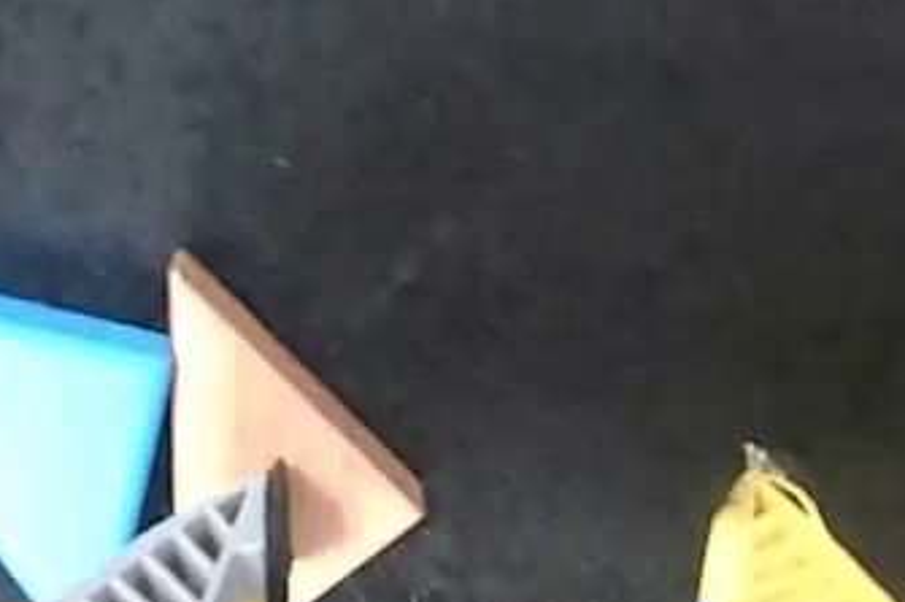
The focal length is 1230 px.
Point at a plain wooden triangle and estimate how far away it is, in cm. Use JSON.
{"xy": [314, 452], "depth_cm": 11.9}
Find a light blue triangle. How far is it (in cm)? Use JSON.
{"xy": [9, 400], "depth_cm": 11.3}
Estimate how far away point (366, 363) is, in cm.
11.9
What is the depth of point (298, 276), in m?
0.116
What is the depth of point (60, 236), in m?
0.115
